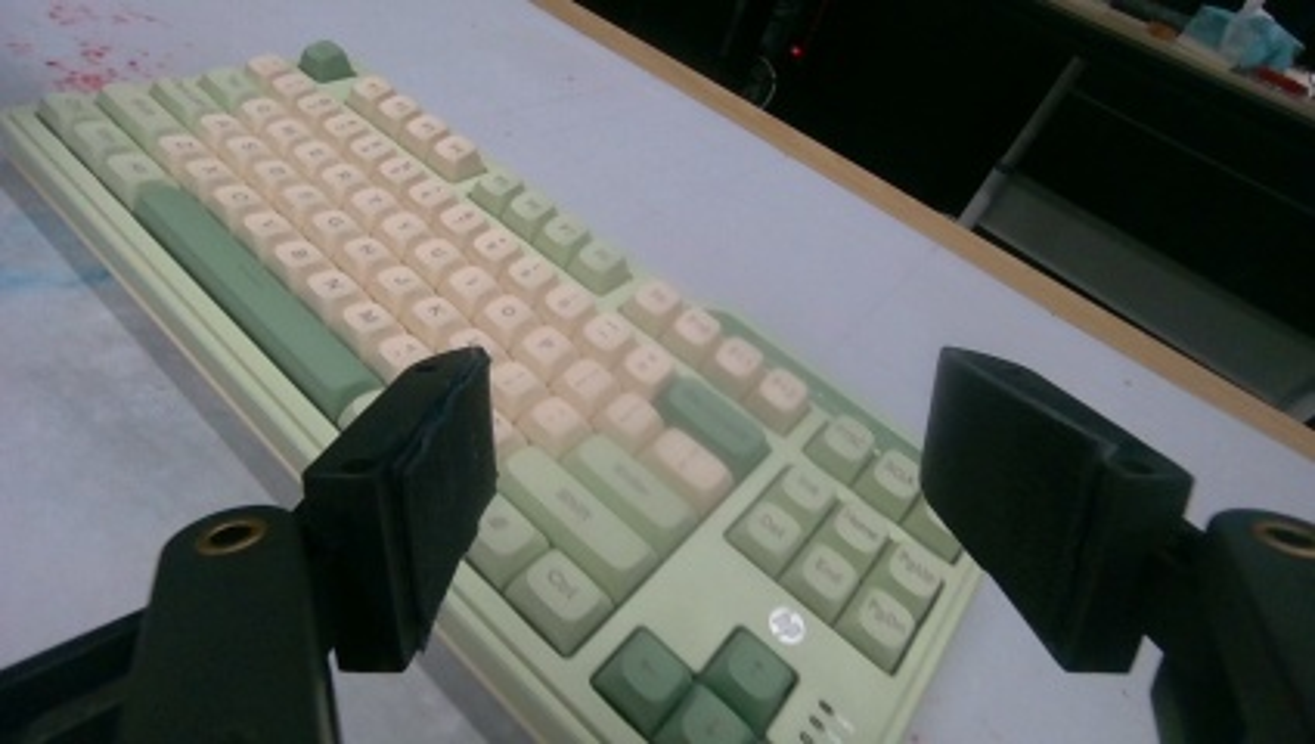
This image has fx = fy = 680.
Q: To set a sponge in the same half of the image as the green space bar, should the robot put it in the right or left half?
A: left
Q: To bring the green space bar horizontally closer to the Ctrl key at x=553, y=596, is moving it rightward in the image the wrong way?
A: no
